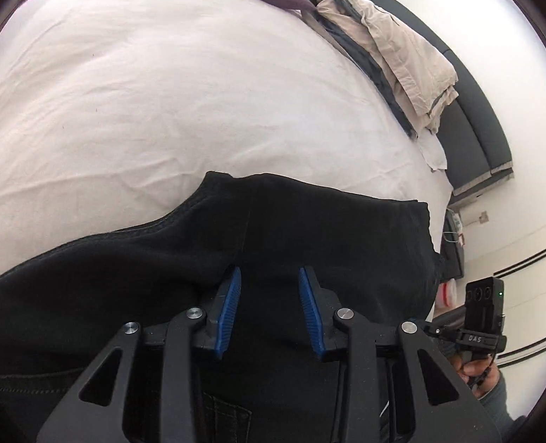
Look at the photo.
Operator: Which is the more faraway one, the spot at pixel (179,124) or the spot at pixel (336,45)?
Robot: spot at pixel (336,45)
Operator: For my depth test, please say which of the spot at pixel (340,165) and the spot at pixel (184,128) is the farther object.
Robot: spot at pixel (340,165)
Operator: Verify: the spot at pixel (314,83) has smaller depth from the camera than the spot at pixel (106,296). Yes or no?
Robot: no
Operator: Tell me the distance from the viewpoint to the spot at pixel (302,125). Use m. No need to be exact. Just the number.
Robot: 0.25
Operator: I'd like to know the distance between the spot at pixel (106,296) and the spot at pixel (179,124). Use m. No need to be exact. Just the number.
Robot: 0.13
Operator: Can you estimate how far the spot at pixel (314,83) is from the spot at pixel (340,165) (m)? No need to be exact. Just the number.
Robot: 0.19
